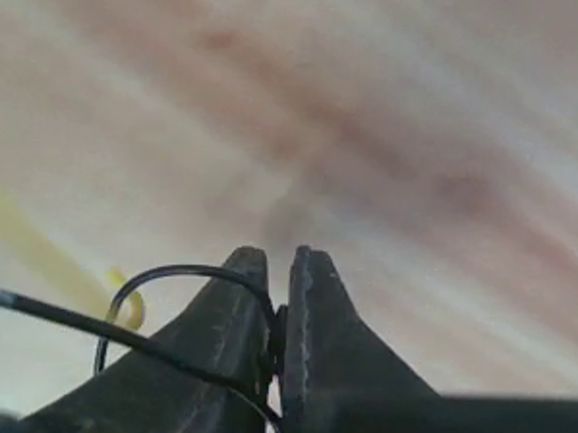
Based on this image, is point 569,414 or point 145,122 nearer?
point 569,414

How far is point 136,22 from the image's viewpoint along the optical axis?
134mm

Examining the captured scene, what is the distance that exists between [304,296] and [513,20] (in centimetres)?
6.1

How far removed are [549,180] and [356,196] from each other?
1.47 inches

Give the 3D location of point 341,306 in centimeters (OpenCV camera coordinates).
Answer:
(0.7, 1.2, 11.5)

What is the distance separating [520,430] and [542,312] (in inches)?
5.90

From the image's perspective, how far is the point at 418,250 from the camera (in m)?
0.164

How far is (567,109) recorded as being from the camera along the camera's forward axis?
0.149m

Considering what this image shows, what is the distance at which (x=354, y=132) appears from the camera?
149 millimetres

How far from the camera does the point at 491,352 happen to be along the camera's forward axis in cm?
18.2

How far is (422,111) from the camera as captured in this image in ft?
0.483

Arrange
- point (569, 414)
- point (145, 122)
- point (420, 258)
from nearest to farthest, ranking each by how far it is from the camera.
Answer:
point (569, 414)
point (145, 122)
point (420, 258)

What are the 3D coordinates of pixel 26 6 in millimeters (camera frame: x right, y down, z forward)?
(-42, -34, 131)

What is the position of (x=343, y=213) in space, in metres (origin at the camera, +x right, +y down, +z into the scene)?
(0.010, -0.001, 0.158)

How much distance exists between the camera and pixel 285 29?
0.137m

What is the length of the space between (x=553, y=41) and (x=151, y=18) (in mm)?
69

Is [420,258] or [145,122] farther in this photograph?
[420,258]

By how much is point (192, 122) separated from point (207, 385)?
6.4 centimetres

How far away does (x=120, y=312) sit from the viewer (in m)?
0.166

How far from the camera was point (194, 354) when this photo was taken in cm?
9.7

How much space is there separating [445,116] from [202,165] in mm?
45

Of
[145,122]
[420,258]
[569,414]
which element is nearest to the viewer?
[569,414]
